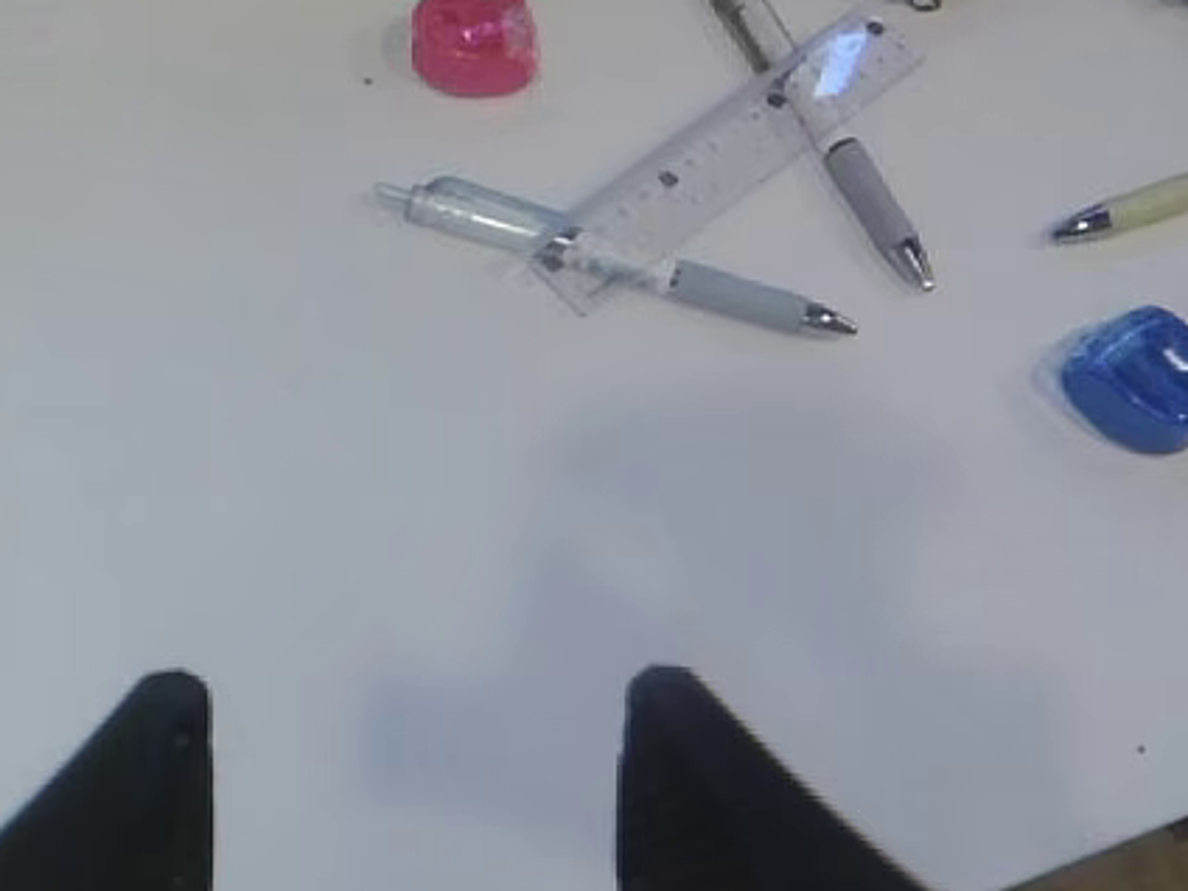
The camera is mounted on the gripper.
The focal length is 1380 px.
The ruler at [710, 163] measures 3 centimetres across.
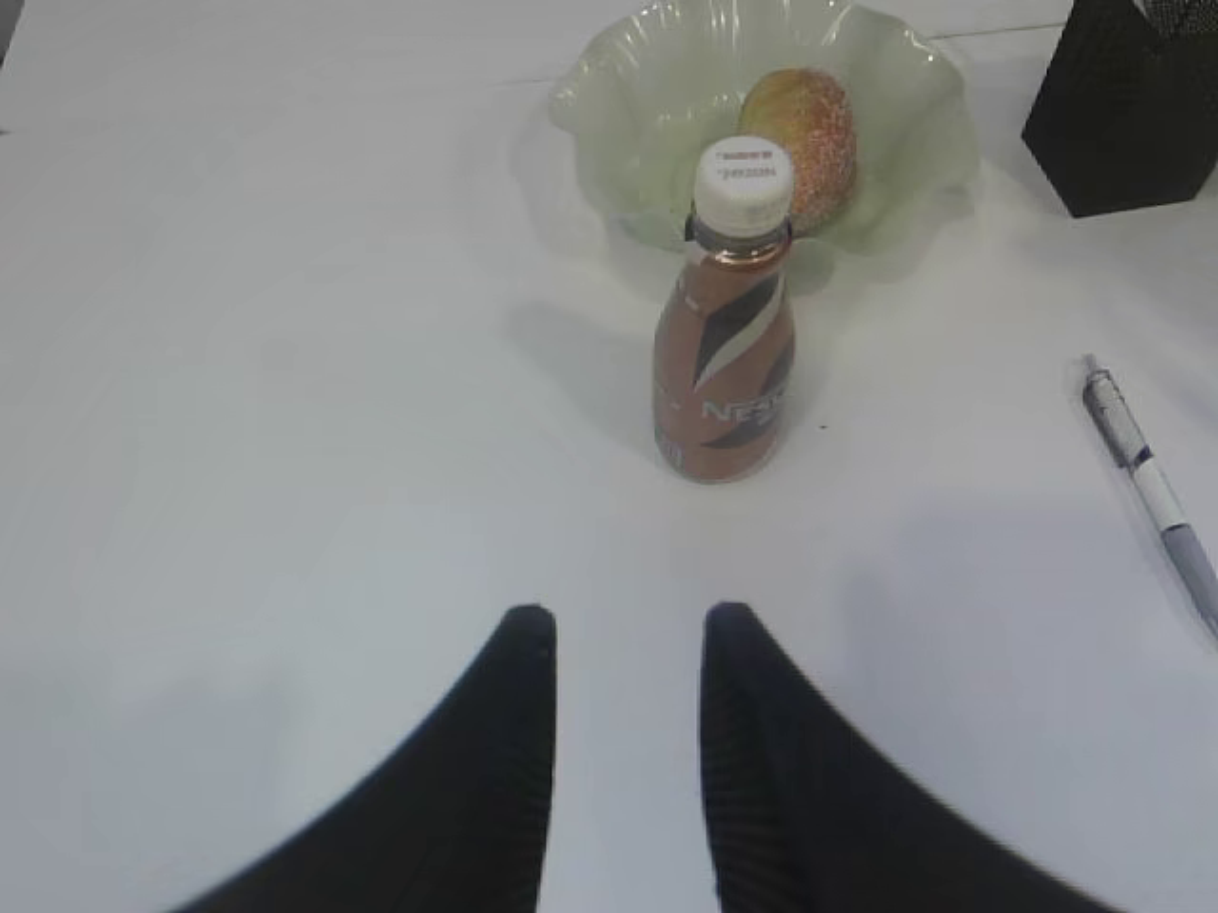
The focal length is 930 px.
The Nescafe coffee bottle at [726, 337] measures 5 centimetres across.
